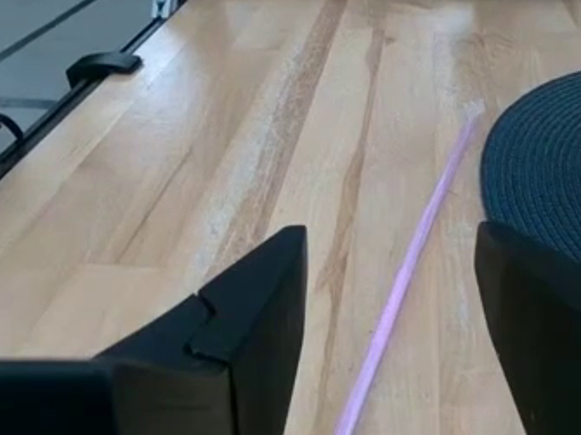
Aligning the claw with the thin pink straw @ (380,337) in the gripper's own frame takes 1.1 cm right and 11.4 cm down.
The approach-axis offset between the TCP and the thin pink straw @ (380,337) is 11.2 cm.
